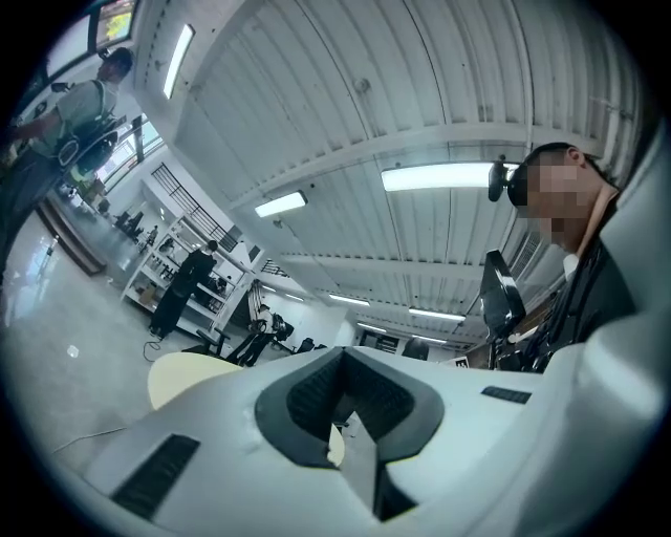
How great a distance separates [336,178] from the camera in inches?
72.30

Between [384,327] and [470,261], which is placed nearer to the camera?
[470,261]

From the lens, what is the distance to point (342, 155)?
4.486ft

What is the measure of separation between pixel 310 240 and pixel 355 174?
6.051ft

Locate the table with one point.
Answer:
[178, 373]

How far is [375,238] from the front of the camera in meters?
2.469

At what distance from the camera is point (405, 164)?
1.364 m

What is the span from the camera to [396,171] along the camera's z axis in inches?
44.41

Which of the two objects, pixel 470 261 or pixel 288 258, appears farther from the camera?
pixel 288 258

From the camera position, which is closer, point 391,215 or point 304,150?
point 304,150

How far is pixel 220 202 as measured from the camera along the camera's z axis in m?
3.018

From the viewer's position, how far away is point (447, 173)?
3.118 feet

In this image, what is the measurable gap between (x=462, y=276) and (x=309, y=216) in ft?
8.679

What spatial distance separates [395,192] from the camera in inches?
66.37

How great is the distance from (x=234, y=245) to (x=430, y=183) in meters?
10.000

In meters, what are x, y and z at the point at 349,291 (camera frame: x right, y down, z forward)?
(0.364, 0.801, 4.792)

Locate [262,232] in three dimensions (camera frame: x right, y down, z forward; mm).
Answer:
(-1938, -844, 3819)

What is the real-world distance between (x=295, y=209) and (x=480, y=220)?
2.703 meters
